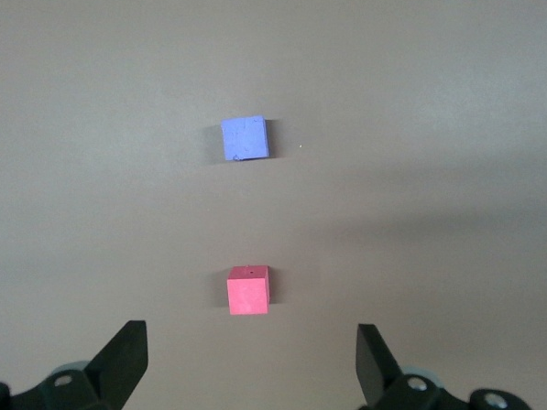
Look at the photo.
(1) Need depth of the surface at (535,298) from the camera. Answer in a sentence.
Solution: The surface at (535,298) sits 59.3 cm from the camera.
(2) Checking: how far is the surface at (371,113) from my camera right now? Answer in a sentence.
Solution: Along the camera's viewing axis, the surface at (371,113) is 55.7 cm out.
(3) If I drew a straight line from the surface at (535,298) to the surface at (16,305), how long would it be? Answer in a sentence.
Solution: The vector from the surface at (535,298) to the surface at (16,305) has a length of 90.6 cm.
